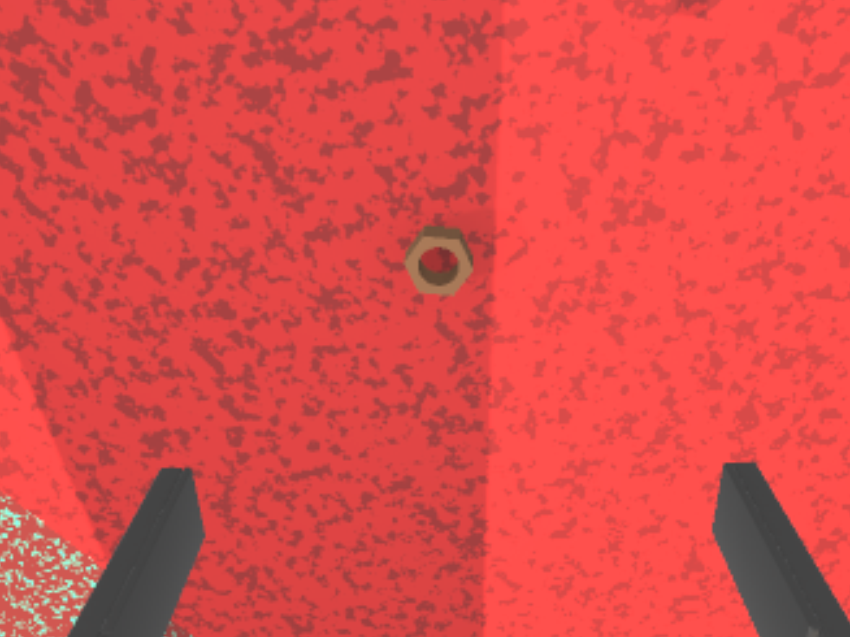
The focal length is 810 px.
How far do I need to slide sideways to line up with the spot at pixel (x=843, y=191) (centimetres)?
7.9 cm right

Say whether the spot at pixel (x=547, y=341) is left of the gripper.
no

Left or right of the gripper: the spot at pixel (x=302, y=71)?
left

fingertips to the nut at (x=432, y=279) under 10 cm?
yes

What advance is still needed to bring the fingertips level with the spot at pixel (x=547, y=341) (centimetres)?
~7.0 cm

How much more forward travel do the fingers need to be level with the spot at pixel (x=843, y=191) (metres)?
~0.066 m

